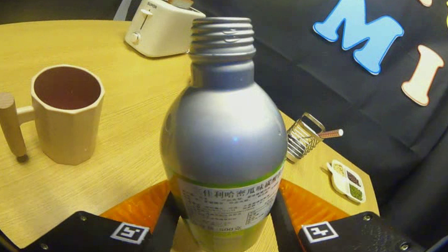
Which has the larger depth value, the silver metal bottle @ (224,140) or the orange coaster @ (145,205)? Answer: the orange coaster
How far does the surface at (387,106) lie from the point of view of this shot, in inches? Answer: around 23.7 inches
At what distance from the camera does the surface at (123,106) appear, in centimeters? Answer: around 33.2 centimeters
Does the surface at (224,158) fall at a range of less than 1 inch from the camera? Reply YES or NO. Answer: NO
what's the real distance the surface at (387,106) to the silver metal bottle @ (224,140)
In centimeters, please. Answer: around 82.5 centimeters
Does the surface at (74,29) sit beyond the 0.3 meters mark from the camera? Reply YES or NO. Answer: YES
